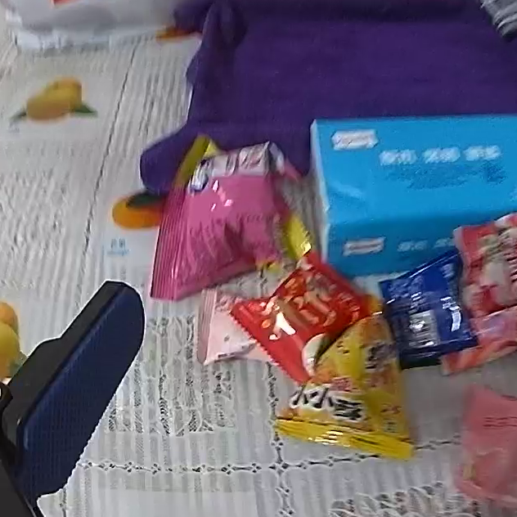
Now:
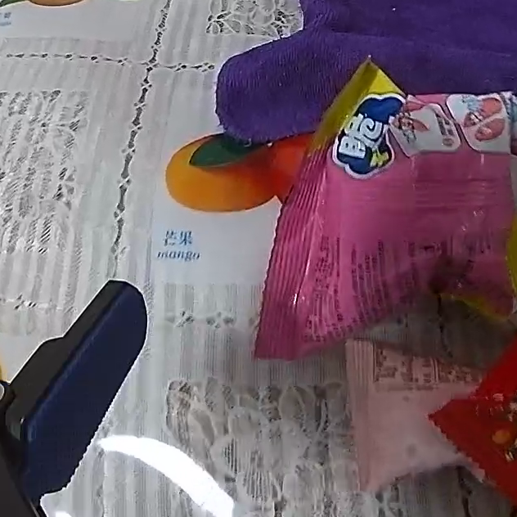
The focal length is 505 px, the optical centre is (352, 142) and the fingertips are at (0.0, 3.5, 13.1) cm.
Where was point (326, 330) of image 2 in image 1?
[185, 278]
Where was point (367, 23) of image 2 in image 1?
[230, 117]
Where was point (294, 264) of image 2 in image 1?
[168, 245]
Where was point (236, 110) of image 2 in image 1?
[151, 175]
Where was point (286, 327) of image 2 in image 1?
[166, 279]
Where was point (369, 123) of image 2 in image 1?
[203, 169]
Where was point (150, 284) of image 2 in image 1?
[102, 269]
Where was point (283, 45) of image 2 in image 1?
[173, 136]
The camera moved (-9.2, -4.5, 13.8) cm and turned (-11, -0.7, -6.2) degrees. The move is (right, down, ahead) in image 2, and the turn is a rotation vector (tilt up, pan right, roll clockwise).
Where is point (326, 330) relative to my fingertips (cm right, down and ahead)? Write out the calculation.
Same point in image 1: (185, 278)
Lens distortion: large, but it has little effect on this depth
With the camera's turn undone = (185, 278) rotated by (11, 0.7, 6.2) degrees = (188, 160)
Shift in y = 160 - 330 = -170 px
Pixels from centre = 160 - 142 = 18 px
Depth = (focal length · move down - pixels from centre · move ahead) / shift = (505 · (-4.5) - 18 · 13.8) / (-170) = (-2272.5 - 248.4) / (-170) = -2520.9 / (-170) = 14.8 cm
Right of the camera ≈ -0.8 cm
Down from the camera ≈ 5.8 cm
Offset = (right, down, depth) - fingertips = (-0.8, 5.8, 14.8) - (0.0, 3.5, 13.1) = (-0.8, 2.3, 1.7) cm
If I closed now, would that point be between the fingertips? no
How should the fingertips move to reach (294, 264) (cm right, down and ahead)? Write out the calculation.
Same point in image 1: (168, 245)
Lens distortion: large, but it has little effect on this depth
With the camera's turn undone = (168, 245) rotated by (11, 0.7, 6.2) degrees = (173, 127)
Shift in y = 127 - 264 = -137 px
Pixels from centre = 127 - 142 = -15 px
Depth = (focal length · move down - pixels from centre · move ahead) / shift = (505 · (-4.5) - (-15) · 13.8) / (-137) = (-2272.5 - (-207)) / (-137) = -2065.5 / (-137) = 15.1 cm
Right of the camera = (x - centre x) · depth / focal length = (294 - 352) · 15.1 / 505 = -1.7 cm
Down from the camera = (y - centre y) · depth / focal length = (264 - 142) · 15.1 / 505 = 3.6 cm
Offset = (right, down, depth) - fingertips = (-1.7, 3.6, 15.1) - (0.0, 3.5, 13.1) = (-1.7, 0.1, 2.0) cm
If I closed now, would that point be between the fingertips? no
